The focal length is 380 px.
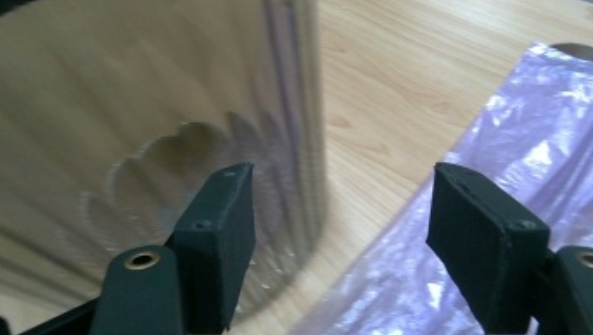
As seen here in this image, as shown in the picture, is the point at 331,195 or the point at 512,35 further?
the point at 512,35

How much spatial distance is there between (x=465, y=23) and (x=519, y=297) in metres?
0.321

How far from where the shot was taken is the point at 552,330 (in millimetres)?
63

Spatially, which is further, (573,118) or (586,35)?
(586,35)

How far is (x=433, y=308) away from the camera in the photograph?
0.187 meters

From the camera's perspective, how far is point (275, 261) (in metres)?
0.206

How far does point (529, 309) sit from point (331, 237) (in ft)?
0.507

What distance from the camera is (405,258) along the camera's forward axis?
0.206 meters

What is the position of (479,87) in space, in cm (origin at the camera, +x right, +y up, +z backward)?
(13.8, 6.1, -27.7)

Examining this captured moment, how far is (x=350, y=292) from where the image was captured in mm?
200

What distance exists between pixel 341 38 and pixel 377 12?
52 mm

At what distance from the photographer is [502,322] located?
71 millimetres

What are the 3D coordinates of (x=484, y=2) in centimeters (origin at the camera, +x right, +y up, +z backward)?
(17.7, 15.5, -34.5)

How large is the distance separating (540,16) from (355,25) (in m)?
0.162

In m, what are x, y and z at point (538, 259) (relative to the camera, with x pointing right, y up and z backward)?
(0.045, -0.017, -0.068)

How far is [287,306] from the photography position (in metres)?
0.201

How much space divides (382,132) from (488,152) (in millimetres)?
70

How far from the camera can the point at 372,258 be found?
20.9 cm

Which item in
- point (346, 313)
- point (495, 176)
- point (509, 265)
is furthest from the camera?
point (495, 176)

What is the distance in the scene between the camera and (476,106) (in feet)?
0.872

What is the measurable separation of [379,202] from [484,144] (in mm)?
83

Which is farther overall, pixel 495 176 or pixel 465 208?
pixel 495 176

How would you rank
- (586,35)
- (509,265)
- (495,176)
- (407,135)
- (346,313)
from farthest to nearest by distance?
(586,35) > (407,135) > (495,176) > (346,313) > (509,265)
